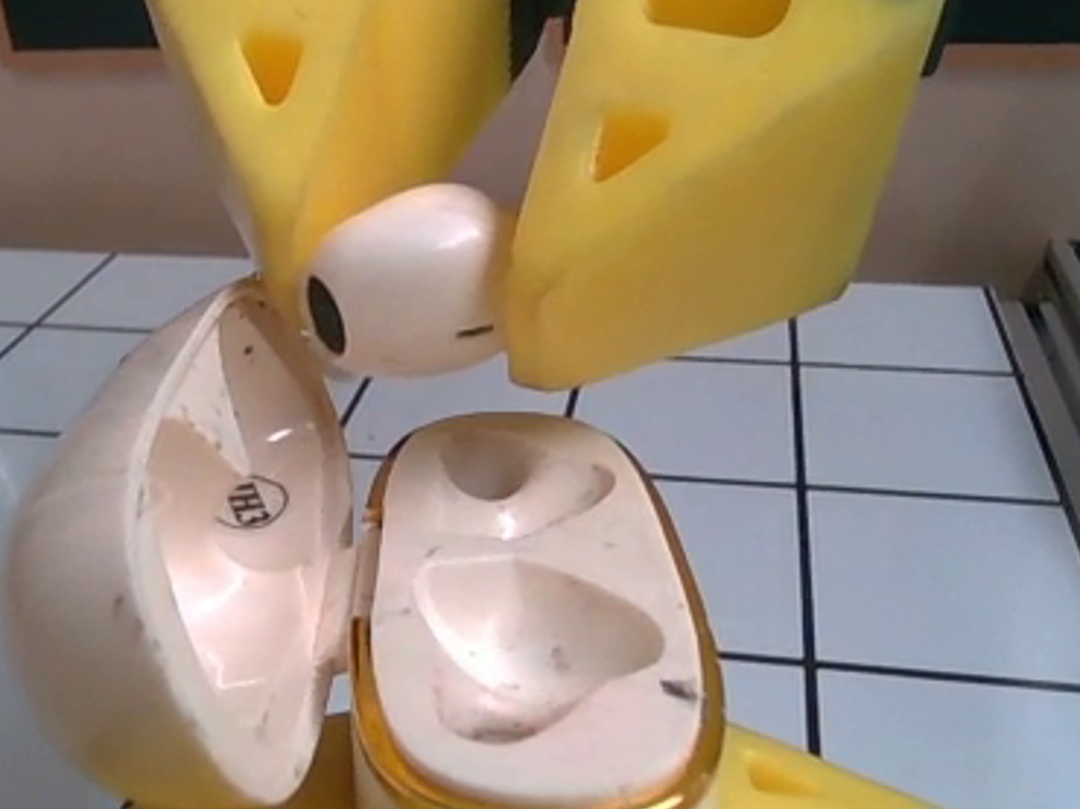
**Told to pick the object farther left in the photo, which should the robot choose: the pale beige curved plastic earbud seen at (404, 278) or the lid seen at (179, 556)? Return JSON.**
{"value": "the lid"}

**Which is horizontally closer to the image's right edge, the pale beige curved plastic earbud seen at (404, 278) or the lid seen at (179, 556)? Return JSON.**
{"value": "the pale beige curved plastic earbud"}

